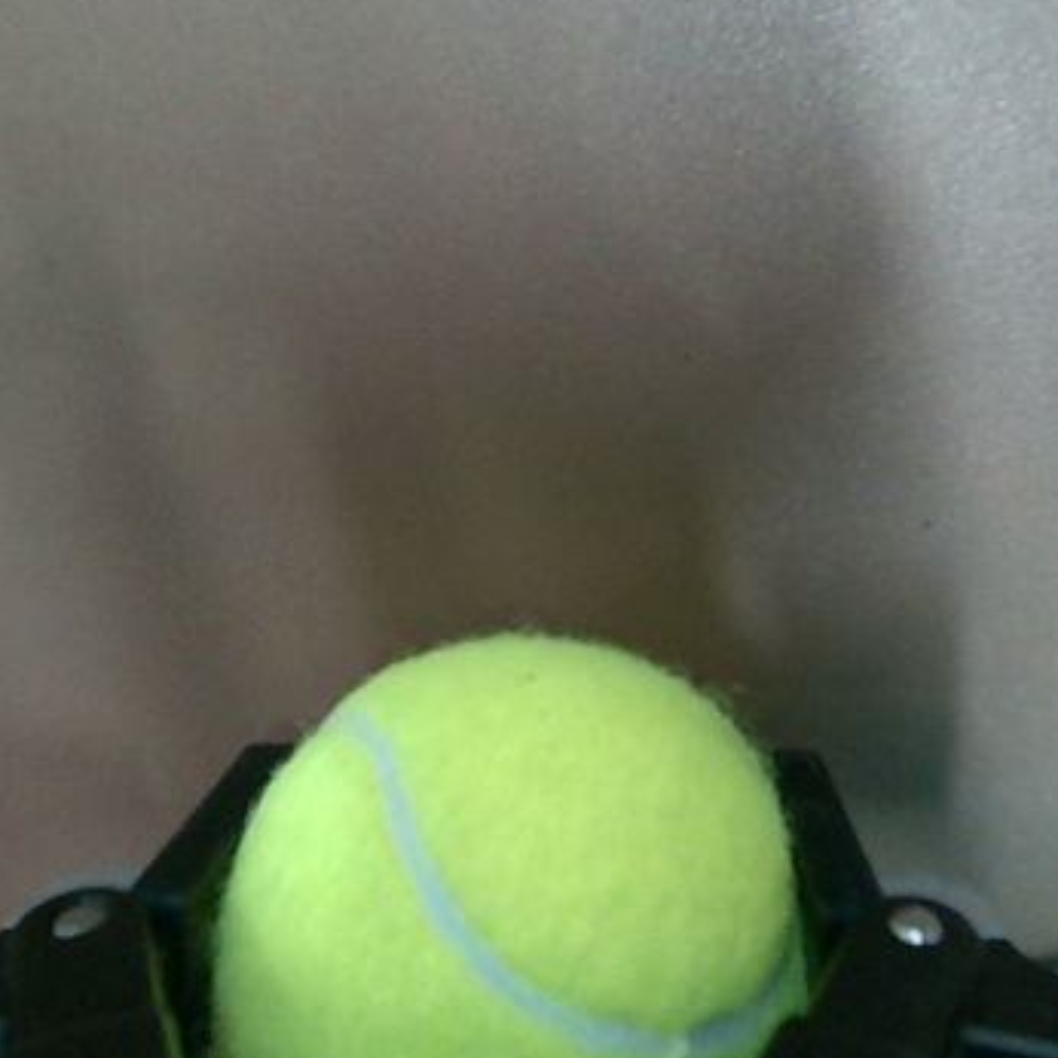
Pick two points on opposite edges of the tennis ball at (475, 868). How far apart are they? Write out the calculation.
Physical size ≈ 5.7 cm
Edges: (233, 868), (790, 868)
Size in the image = 790 - 233 = 557 px
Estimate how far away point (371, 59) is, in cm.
14.1
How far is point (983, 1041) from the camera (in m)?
0.101
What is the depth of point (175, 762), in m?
0.163
